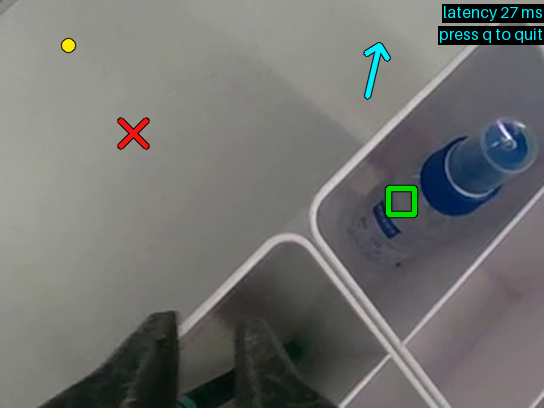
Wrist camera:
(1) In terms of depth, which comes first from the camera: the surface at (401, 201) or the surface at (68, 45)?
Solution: surface at (401, 201)
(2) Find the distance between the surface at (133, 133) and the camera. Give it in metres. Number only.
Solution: 0.334
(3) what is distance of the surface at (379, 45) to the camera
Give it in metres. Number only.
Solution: 0.363
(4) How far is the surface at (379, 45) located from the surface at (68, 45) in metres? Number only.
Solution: 0.150
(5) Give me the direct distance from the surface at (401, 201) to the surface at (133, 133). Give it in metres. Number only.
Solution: 0.138
